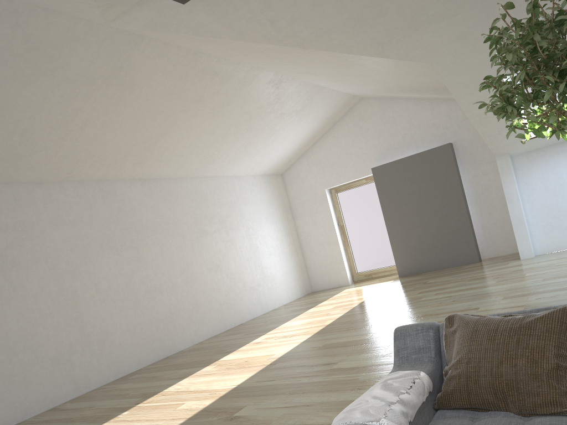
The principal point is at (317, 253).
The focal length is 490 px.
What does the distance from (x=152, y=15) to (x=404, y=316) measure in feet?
13.7

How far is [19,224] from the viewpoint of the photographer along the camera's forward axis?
6.00 meters

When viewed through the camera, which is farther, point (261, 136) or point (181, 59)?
point (261, 136)

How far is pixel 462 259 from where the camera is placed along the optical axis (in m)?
9.13

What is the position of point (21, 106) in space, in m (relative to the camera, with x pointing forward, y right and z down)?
(5.05, -3.04, -1.51)

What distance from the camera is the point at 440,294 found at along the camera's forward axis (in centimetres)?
672

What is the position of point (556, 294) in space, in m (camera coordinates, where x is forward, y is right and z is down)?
(5.05, 2.45, 0.42)

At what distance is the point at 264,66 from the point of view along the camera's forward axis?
6.71 m

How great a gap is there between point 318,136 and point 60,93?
5.94 m

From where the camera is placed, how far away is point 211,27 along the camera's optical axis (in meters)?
4.86

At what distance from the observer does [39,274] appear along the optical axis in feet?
20.0

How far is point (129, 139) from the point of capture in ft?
21.8

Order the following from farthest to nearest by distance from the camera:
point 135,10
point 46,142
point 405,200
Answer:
1. point 405,200
2. point 46,142
3. point 135,10

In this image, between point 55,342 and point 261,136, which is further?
point 261,136

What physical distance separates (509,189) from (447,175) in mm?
1399

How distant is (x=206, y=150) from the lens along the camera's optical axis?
26.7 ft

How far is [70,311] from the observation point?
20.7 ft

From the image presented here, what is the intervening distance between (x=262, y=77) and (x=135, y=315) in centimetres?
393

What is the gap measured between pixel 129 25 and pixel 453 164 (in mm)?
6014

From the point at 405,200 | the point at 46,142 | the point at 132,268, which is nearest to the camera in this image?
the point at 46,142

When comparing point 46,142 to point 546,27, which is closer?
point 546,27

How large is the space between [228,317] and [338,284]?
2983 mm

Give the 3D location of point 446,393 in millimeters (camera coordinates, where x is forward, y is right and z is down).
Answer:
(1872, 492, 533)
